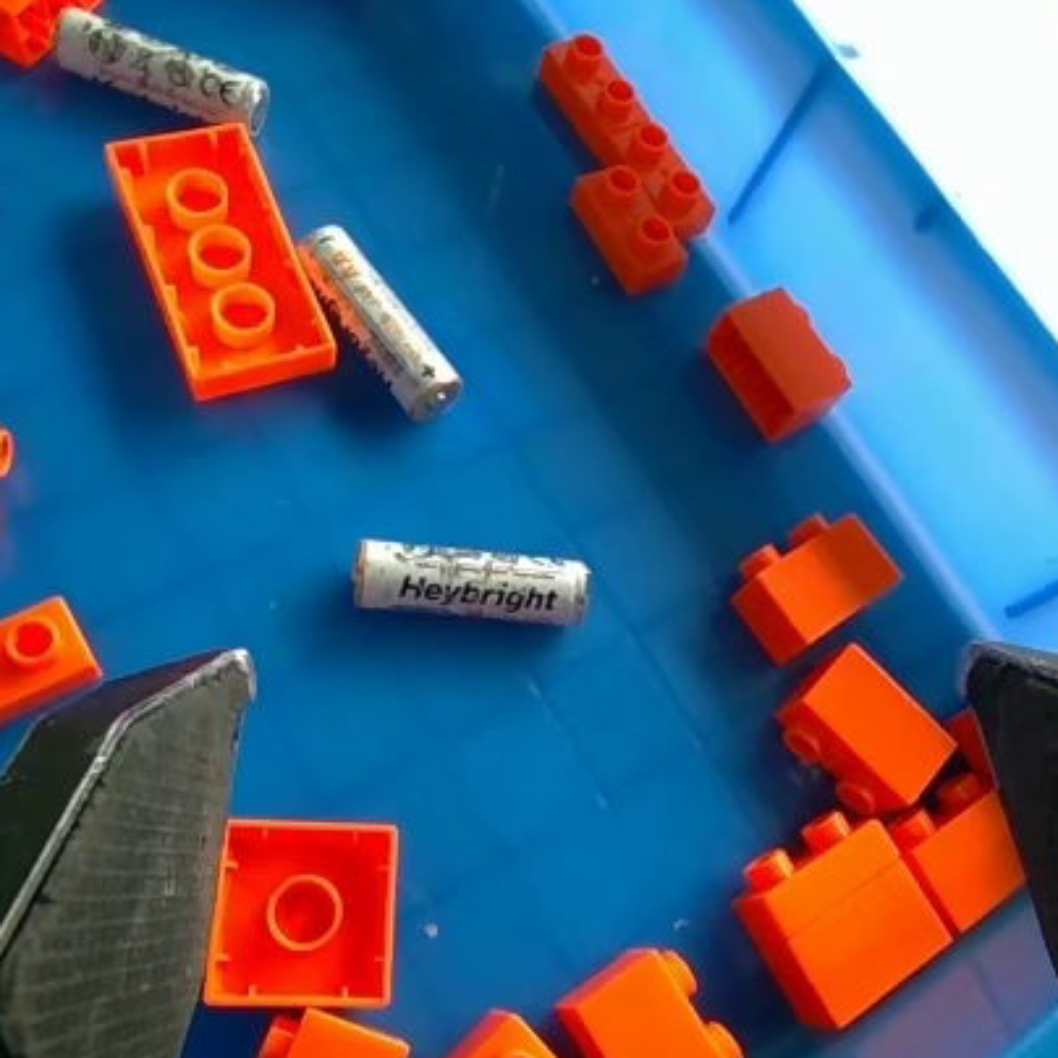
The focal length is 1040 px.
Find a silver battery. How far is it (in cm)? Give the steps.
Position in the image: (417, 370)
Edge pixels: (311, 232), (443, 408)
Size in pixels = sqrt((443 - 311)^2 + (408 - 232)^2) = 220 px
Physical size ≈ 4.6 cm
Distance = focal length * physical size / size in pixels = 1040 * 4.6 / 220 = 21.7 cm
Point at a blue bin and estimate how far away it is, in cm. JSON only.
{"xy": [585, 781], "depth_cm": 19.9}
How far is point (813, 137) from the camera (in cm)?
21.9
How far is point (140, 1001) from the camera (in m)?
0.073
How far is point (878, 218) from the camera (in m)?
0.215
